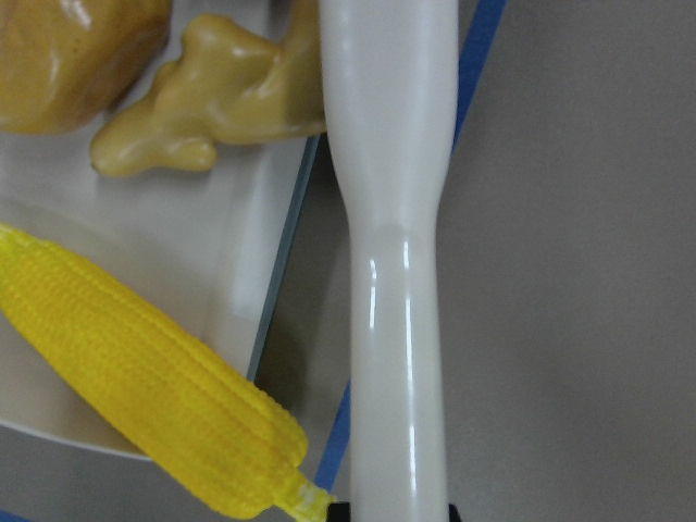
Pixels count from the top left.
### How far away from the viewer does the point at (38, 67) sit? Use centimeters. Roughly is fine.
16cm

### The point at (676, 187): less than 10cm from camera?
no

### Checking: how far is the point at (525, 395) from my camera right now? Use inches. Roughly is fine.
9in

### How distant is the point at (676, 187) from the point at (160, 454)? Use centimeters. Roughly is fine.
24cm

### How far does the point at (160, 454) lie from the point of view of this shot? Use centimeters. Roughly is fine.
21cm

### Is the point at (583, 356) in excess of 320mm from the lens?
no

